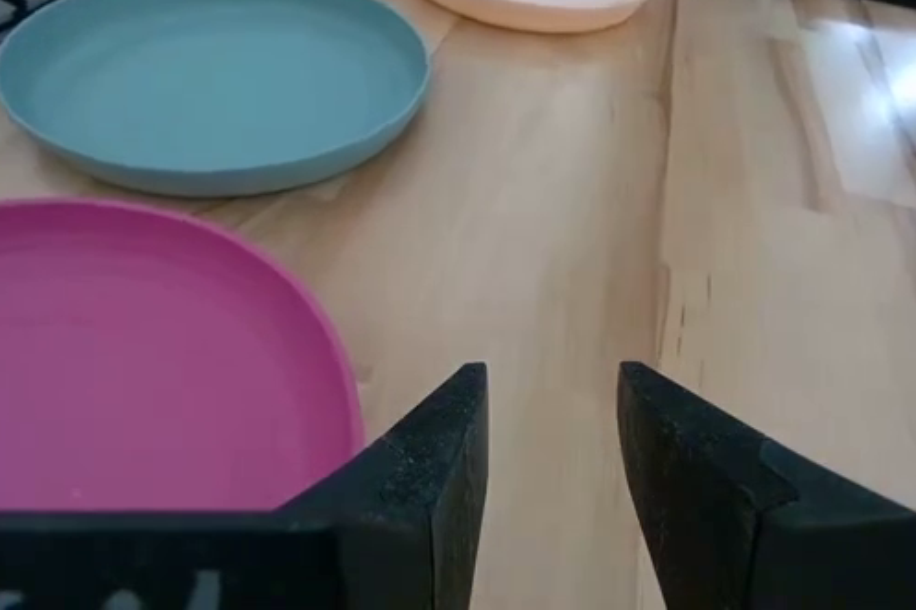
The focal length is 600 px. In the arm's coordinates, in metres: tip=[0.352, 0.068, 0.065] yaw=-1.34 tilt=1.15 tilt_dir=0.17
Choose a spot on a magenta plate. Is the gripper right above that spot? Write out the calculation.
Magenta plate: at (102, 352)
Going straight down, the gripper lands at: (505, 541)
Gap right in the picture ~ -0.123 m
Gap up in the picture ~ 0.046 m
Picture right, in the arm's axes = (cos(yaw), sin(yaw)) = (cos(-1.34), sin(-1.34)) = (0.229, -0.973)
Picture up, in the arm's axes = (-sin(yaw), cos(yaw)) = (0.973, 0.229)
Move = gap right * picture right + gap up * picture up = -0.123 * (0.229, -0.973) + 0.046 * (0.973, 0.229) = (0.017, 0.130) m
Target = tip + move = (0.352, 0.068) + (0.017, 0.130) = (0.369, 0.198) m
Distance to move = sqrt(0.017**2 + 0.130**2) = 0.131 m
Lined up (within 0.02 m)? 0.131 >= 0.02, so no
